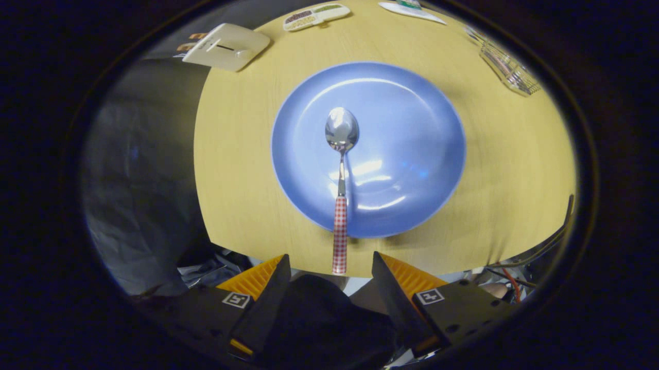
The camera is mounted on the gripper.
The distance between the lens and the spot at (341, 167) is 19.3 centimeters.
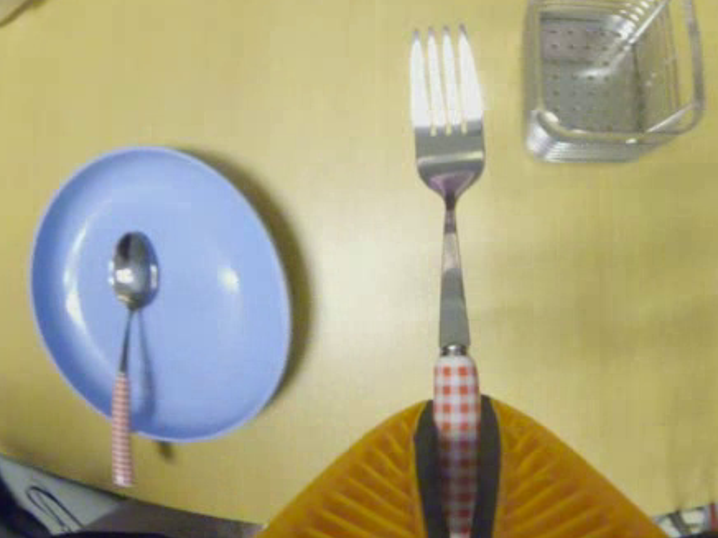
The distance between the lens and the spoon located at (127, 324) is 36.2 centimeters.
